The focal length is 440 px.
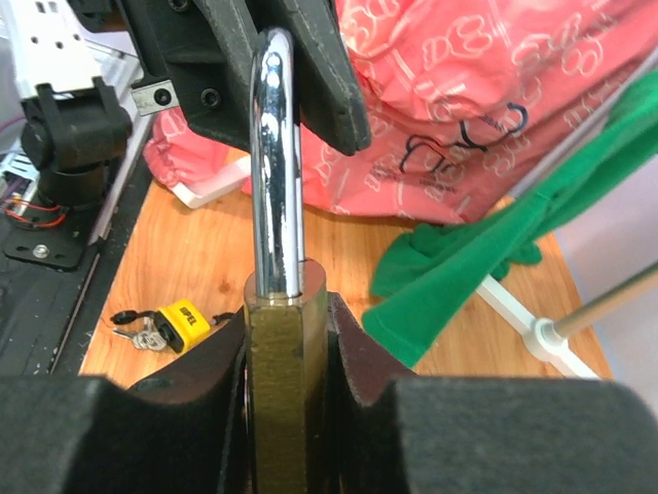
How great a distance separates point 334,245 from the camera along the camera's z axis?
24.00 inches

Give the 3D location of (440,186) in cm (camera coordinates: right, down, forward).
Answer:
(16.2, -8.8, 64.7)

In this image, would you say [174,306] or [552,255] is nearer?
[174,306]

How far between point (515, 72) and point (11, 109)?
0.589 meters

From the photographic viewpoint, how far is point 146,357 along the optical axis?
0.424 meters

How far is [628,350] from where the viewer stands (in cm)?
66.1

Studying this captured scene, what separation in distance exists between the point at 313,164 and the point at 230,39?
440 mm

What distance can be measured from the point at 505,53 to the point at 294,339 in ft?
1.417

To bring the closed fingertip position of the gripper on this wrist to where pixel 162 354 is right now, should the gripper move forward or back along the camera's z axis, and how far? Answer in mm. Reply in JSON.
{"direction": "forward", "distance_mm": 283}

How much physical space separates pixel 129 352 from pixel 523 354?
509 millimetres

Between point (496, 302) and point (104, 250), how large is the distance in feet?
1.721

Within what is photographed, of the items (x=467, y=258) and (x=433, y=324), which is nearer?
(x=467, y=258)

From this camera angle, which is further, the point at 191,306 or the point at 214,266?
the point at 214,266

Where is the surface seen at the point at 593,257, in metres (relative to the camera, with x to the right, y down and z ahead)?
(0.447, 0.018, 0.755)

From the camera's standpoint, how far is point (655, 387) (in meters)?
0.616

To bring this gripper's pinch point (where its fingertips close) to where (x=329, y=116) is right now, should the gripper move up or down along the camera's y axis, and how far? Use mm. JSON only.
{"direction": "up", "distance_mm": 48}

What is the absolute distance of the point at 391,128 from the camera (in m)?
0.548

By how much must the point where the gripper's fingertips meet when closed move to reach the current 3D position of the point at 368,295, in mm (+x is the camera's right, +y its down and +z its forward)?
(61, 45, 430)

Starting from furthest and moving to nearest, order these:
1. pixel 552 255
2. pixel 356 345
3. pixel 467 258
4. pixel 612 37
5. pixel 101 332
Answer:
pixel 552 255 > pixel 612 37 > pixel 101 332 > pixel 467 258 > pixel 356 345

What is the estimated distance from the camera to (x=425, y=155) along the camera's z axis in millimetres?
581

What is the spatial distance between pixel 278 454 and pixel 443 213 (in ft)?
2.033

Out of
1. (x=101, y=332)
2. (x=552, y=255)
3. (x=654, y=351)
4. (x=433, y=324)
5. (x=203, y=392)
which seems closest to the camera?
(x=203, y=392)

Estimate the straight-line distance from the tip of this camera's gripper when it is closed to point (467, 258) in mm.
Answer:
204

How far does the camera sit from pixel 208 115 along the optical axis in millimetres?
148

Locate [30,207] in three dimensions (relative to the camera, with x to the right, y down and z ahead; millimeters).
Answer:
(-318, -42, 458)

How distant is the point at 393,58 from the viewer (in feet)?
1.379

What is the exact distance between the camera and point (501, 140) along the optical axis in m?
0.541
